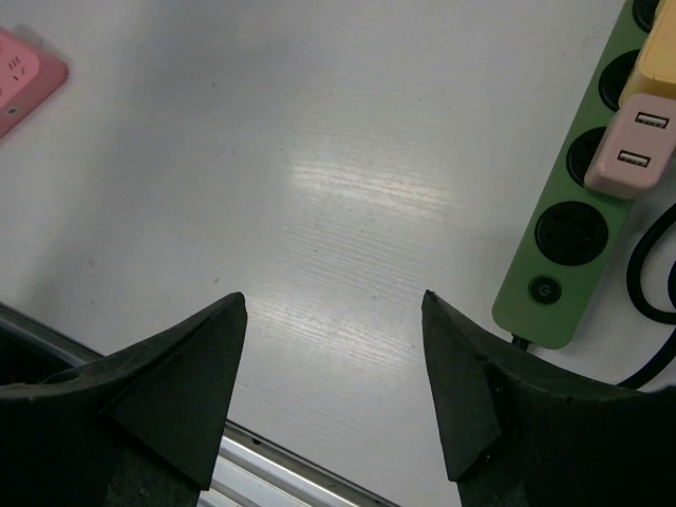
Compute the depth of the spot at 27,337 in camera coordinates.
44.7 cm
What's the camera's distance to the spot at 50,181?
45.9 cm
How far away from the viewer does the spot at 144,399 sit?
7.7 cm
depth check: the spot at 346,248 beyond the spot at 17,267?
no
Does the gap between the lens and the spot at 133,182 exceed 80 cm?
no
